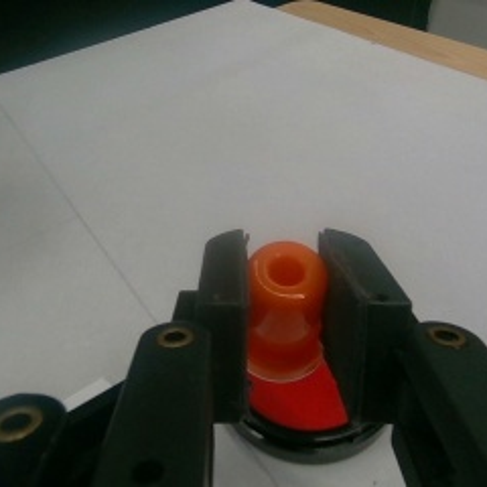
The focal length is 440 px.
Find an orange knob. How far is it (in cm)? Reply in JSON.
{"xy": [285, 266], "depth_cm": 9.5}
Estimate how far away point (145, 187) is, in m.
0.261
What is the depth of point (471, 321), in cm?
17.7
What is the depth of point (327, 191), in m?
0.244
